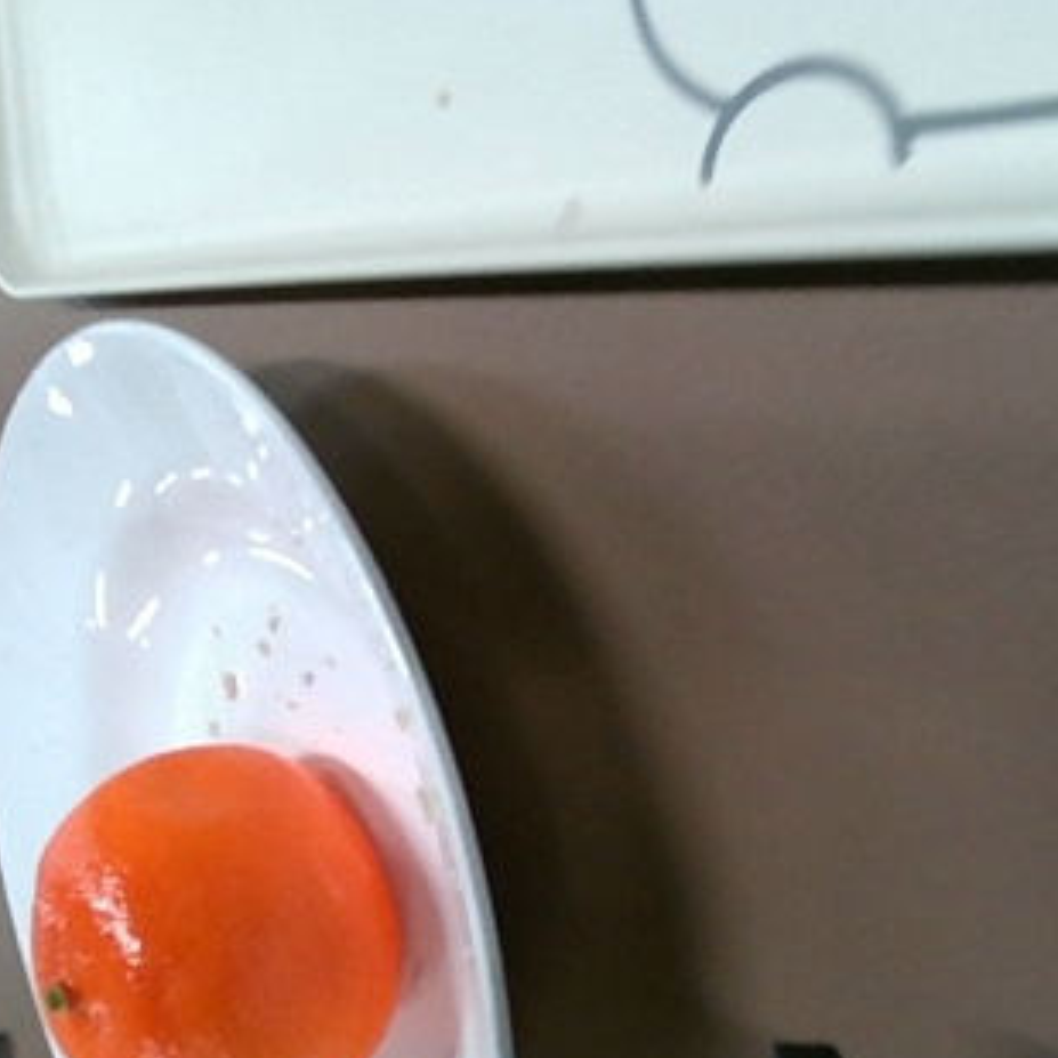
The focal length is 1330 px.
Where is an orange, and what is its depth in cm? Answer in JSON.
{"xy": [213, 895], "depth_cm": 22.7}
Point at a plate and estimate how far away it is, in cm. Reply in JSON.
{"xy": [183, 590], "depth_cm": 30.4}
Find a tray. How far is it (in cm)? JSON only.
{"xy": [340, 22], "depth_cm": 23.2}
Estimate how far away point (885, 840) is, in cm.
16.8
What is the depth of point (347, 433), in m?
0.255
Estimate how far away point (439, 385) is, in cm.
22.8
